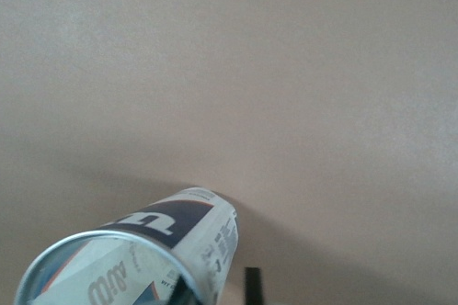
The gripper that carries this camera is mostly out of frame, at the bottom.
Determine the left-right offset of the can from the fingertips.
A. 0.066 meters to the left
B. 0.066 meters to the right
A. 0.066 meters to the left
How far is the can in front of your fingers, counting only the gripper's forward direction?
A. 0.056 meters
B. 0.089 meters
C. 0.036 meters
D. 0.141 meters
A. 0.056 meters
